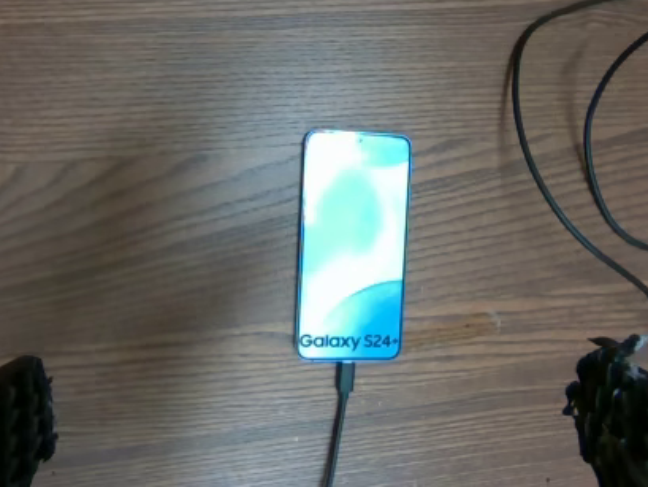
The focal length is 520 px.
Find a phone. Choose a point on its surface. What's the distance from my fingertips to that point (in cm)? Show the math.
Where the fingertips would meet: pixel (294, 385), depth ≈ 9.5 cm
Phone: pixel (355, 167), depth ≈ 35.3 cm
Forward = object depth - fingertip depth = 35.3 - 9.5 = 25.8 cm
Right of the fingertips ≈ 3.9 cm
Down from the fingertips ≈ -5.8 cm
Straight-line distance = √(forward² + right² + down²) = √(25.8² + 3.9² + (-5.8)²) = 26.7 cm
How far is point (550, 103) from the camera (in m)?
0.384
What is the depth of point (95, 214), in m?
0.336
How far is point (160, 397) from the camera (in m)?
0.346
